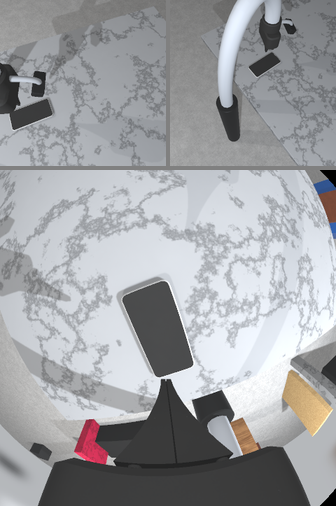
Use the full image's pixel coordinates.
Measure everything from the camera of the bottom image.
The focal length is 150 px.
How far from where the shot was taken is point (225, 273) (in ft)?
0.654

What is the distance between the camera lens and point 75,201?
12.7 cm

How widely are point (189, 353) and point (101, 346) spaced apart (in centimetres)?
14.4

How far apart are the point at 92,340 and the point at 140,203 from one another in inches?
8.95

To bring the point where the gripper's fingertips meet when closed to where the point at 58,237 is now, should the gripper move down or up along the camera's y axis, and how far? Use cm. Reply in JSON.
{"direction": "up", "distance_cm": 19.8}

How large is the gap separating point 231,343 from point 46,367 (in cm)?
36.5

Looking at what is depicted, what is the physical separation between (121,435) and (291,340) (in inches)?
54.63

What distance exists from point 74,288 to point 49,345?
0.400 ft

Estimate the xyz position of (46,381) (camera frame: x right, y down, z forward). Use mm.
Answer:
(-269, 100, 241)

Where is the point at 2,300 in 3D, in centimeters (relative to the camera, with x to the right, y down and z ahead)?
(-34.5, -8.3, 16.0)

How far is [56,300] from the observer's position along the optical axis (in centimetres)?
18.5

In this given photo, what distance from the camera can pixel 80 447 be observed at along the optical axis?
85.4 centimetres

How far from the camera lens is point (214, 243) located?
0.593ft

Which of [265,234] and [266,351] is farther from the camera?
[266,351]

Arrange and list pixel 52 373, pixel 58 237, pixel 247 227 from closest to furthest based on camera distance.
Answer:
pixel 58 237 < pixel 247 227 < pixel 52 373

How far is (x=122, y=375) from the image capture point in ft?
0.810

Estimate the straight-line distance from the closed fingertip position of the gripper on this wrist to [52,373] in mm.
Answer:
264

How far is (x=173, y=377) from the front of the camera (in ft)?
0.846

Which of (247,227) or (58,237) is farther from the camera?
(247,227)

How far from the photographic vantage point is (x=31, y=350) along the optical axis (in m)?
0.211

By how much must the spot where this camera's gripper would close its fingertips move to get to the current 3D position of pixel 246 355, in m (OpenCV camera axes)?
(0.152, -0.005, 0.132)

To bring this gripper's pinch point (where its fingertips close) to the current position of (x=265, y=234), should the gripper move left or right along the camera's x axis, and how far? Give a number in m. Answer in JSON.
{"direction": "right", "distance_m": 0.177}

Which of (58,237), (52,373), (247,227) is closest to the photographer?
(58,237)

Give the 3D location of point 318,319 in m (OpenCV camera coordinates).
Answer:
(0.409, -0.048, 0.252)

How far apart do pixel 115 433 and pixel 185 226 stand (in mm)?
1499

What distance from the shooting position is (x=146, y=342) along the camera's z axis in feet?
0.718
